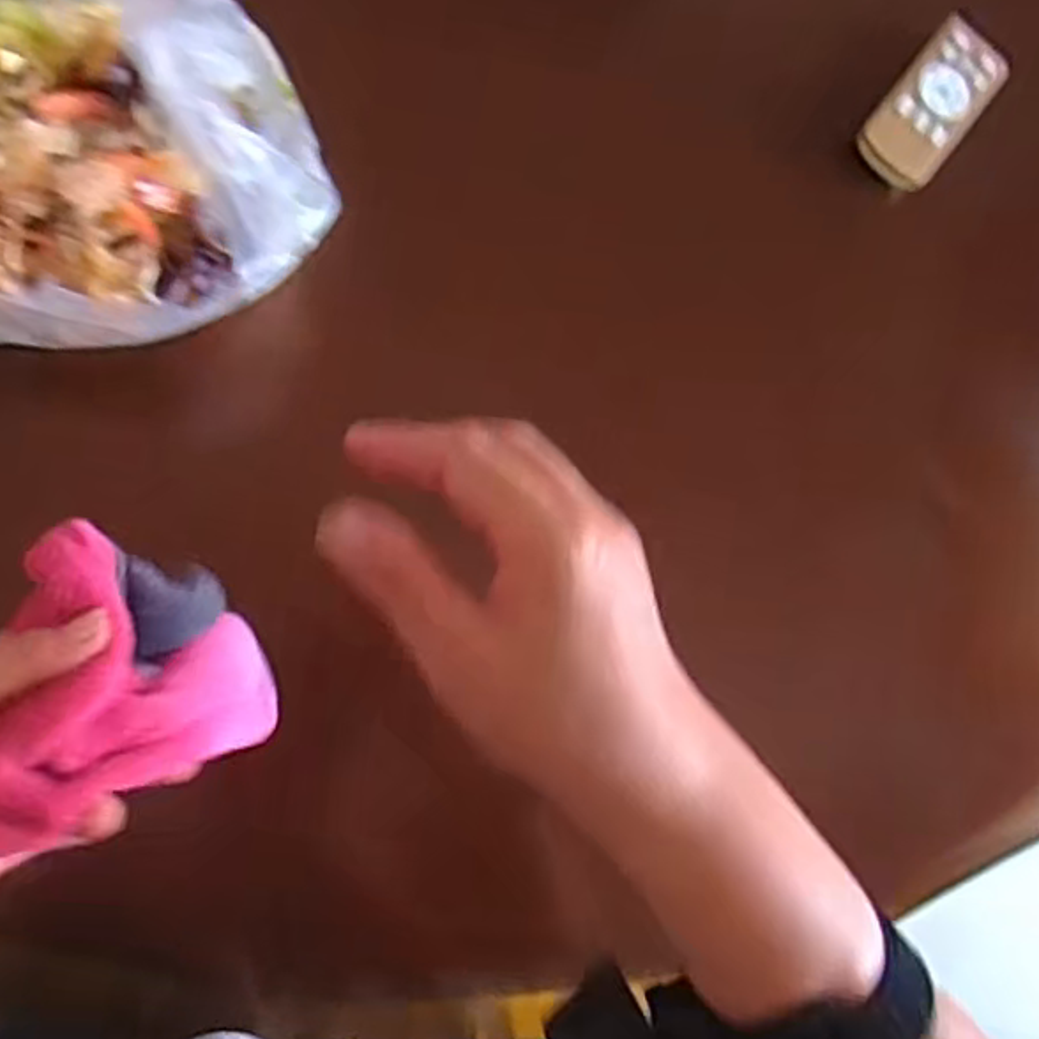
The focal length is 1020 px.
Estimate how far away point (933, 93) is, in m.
0.601
